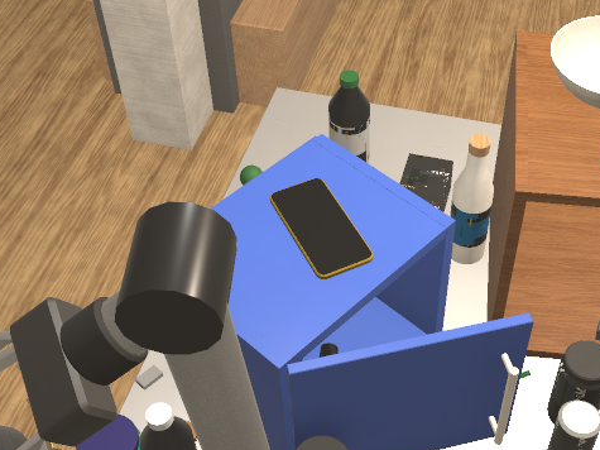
Could you figure out which of the bottle at column 350, row 116 and the phone at column 321, row 228 is farther away?
Answer:
The bottle
Between point column 109, row 168 and point column 185, row 431, what's closest to the camera?
Answer:
Point column 185, row 431
Calculate the distance from the phone at column 321, row 228 to the bottle at column 350, row 116.
Answer:
1.2 feet
Tell me the distance from the camera to point column 492, row 225.
Answer:
4.8 feet
Depth of point column 399, row 96 minus depth of point column 454, row 201?
Answer:
4.3 feet
Which has the lower depth value, point column 70, row 186 or point column 413, row 287?
Answer:
Point column 413, row 287
How far would I have to move to get from point column 185, row 431 to point column 70, row 186 in a straight line?
Answer:
5.0 feet
